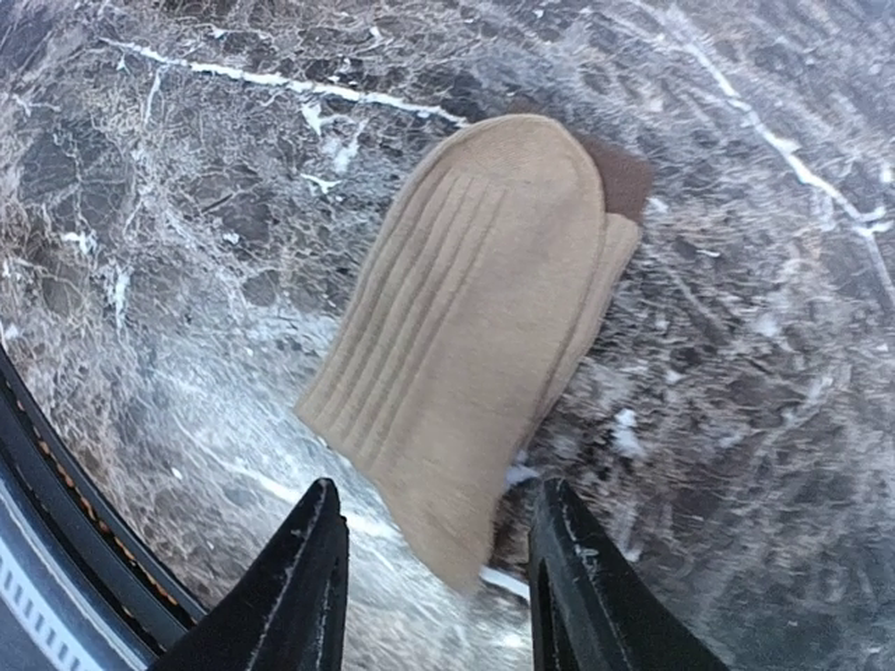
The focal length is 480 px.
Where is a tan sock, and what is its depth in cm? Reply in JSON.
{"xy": [498, 257], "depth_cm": 16.6}
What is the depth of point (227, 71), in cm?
20.7
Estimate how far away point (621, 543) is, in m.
0.16
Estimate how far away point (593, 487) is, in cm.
16.7
